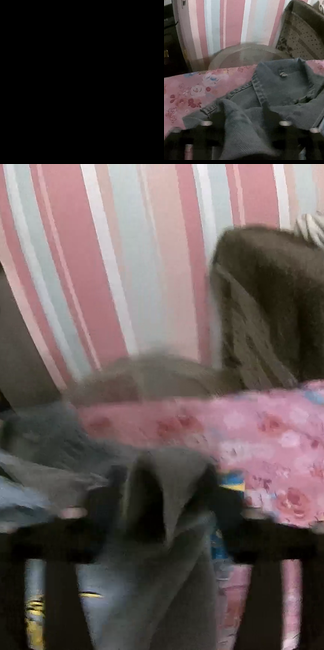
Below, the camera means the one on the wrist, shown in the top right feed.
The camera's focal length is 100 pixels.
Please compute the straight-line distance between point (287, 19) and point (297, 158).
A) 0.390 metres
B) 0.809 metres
B)
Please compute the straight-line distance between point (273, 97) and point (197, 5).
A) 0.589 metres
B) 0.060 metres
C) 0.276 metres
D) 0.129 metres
A)
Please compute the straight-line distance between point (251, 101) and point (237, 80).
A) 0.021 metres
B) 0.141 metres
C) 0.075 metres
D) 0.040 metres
C)
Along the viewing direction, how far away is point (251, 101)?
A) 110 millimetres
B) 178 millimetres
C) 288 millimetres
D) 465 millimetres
B)
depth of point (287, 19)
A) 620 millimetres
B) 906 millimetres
A)
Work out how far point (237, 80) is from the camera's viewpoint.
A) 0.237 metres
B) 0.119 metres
A)
